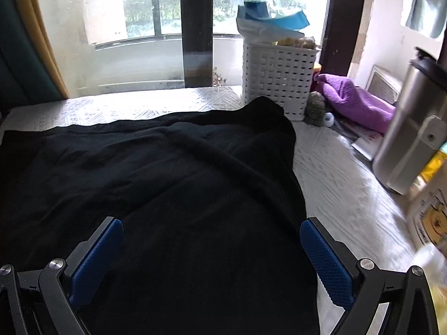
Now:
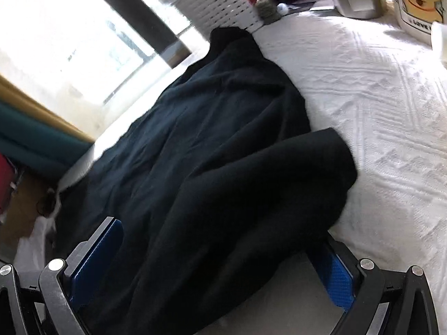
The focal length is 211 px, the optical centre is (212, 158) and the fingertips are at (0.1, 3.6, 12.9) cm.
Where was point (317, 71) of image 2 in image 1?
[328, 221]
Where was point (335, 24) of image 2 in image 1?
[363, 177]
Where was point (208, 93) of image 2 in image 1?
[226, 179]
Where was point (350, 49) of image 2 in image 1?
[362, 216]
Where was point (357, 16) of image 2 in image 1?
[383, 182]
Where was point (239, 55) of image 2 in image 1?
[274, 154]
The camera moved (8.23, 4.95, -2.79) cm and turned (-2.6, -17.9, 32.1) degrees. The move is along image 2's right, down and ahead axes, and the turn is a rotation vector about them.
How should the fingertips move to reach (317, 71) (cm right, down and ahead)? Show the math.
Same point in image 1: (328, 221)
Lens distortion: too large to triangulate
Estimated depth ≈ 15.9 cm
Right of the camera ≈ 9.3 cm
Down from the camera ≈ -7.8 cm
Offset = (right, down, depth) − fingertips = (9.3, -7.8, 15.9) − (0.1, 3.6, 12.9) = (9.2, -11.4, 3.0) cm
Between the fingers? no
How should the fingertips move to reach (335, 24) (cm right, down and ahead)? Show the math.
Same point in image 1: (363, 177)
Lens distortion: noticeable, but triangulation still works here
With the camera's turn undone = (363, 177) rotated by (2.6, 17.9, -32.1) degrees = (472, 37)
Shift in x = 472 − 335 = 137 px
Pixels from centre = 472 − 212 = 260 px
Depth = (focal length × move right − pixels from centre × move ahead) / shift = (211 × 8.23 − 260 × (-2.79)) / 137 = (1736.53 − (-725.4)) / 137 = 2461.93 / 137 = 18.0 cm
Right of the camera ≈ 14.5 cm
Down from the camera ≈ -15.9 cm
Offset = (right, down, depth) − fingertips = (14.5, -15.9, 18.0) − (0.1, 3.6, 12.9) = (14.4, -19.5, 5.1) cm
Between the fingers? no
